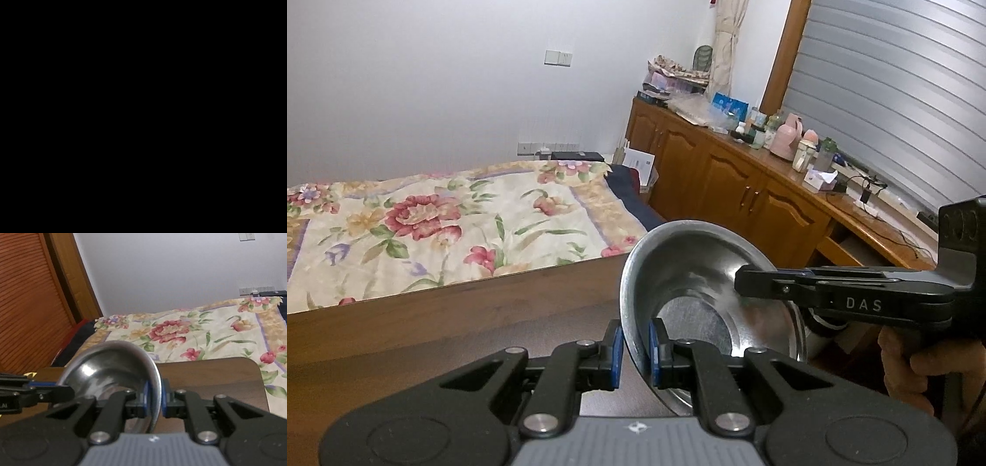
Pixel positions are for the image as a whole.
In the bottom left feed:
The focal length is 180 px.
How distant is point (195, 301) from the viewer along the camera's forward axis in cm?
197.6

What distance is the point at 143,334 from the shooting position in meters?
1.183

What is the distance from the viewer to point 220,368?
344 mm

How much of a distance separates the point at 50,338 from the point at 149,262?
1350mm

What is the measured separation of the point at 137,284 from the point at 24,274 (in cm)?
140.3

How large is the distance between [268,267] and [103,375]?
2026 mm

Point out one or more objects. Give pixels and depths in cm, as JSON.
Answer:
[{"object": "dark wooden table", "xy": [215, 378], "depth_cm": 32.7}, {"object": "bed", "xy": [203, 336], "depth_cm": 94.7}]

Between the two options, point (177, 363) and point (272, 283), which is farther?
point (272, 283)

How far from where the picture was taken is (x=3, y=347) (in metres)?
0.821

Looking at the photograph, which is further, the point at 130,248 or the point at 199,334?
the point at 130,248

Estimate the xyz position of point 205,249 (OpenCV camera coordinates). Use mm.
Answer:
(625, -1026, 1600)

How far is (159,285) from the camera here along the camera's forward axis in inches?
79.42

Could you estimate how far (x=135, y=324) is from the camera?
135.2 centimetres

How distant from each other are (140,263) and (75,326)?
1.090 meters

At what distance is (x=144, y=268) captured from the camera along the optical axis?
1.946 m

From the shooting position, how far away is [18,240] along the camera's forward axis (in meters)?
0.830

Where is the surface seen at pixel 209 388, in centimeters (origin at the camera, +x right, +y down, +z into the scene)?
(11.9, 7.2, 31.3)

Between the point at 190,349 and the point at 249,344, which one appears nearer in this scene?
the point at 249,344
